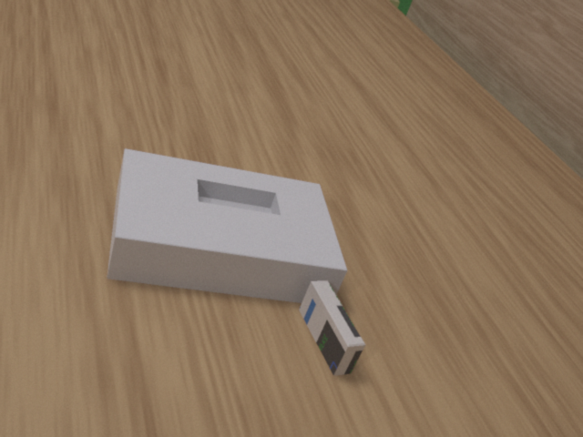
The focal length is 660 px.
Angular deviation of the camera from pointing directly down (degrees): 57
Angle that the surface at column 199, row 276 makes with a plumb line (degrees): 0
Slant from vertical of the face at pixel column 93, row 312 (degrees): 90
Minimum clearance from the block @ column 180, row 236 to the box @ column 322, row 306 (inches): 0.2
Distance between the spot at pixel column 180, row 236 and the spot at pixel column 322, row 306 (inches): 3.6
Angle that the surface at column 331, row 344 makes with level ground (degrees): 90
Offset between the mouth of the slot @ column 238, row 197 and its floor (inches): 0.5
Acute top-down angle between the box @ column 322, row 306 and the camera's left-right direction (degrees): 67
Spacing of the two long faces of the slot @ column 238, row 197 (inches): 1.0
